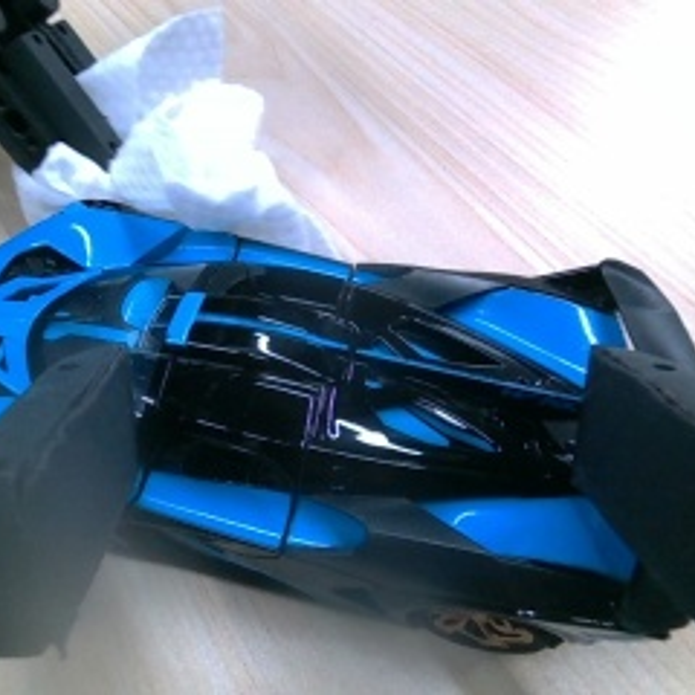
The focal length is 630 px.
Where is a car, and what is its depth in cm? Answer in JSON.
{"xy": [357, 392], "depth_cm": 10.1}
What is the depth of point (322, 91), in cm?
21.3
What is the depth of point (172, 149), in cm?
13.1
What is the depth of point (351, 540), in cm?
9.5
